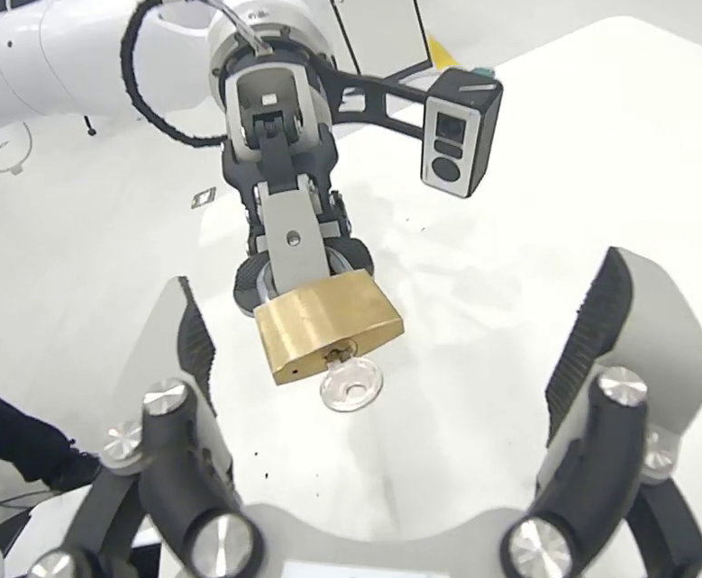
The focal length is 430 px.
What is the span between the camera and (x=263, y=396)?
1.162 feet

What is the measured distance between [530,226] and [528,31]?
7.779ft

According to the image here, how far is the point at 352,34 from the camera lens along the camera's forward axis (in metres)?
2.037

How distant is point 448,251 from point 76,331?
1.911 meters

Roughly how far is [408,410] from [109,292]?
6.421 ft

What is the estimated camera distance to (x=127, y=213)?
2.339m

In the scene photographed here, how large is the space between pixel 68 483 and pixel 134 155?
233.0 cm

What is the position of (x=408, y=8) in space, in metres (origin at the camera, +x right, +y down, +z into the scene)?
(0.296, -1.387, 1.994)

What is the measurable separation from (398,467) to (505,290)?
5.76 inches

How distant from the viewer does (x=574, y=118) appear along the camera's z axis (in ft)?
1.310

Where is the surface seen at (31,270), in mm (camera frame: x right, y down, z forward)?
(-1751, -102, 2364)

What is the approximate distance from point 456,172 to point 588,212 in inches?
5.85

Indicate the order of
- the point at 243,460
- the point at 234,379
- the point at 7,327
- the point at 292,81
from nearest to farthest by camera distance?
the point at 292,81 < the point at 243,460 < the point at 234,379 < the point at 7,327

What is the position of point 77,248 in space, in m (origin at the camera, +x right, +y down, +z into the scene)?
(-1.458, -0.223, 2.313)

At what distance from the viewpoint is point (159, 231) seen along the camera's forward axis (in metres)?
2.091

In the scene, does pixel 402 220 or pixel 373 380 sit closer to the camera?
pixel 373 380

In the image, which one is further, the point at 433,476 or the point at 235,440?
the point at 235,440

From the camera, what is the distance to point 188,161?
247.2 cm

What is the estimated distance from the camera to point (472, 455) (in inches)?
10.11

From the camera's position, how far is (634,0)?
6.304 ft

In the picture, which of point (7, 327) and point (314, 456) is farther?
point (7, 327)

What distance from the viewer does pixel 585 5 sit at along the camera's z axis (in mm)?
2073

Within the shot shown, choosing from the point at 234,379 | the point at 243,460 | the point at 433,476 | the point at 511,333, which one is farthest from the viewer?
the point at 234,379
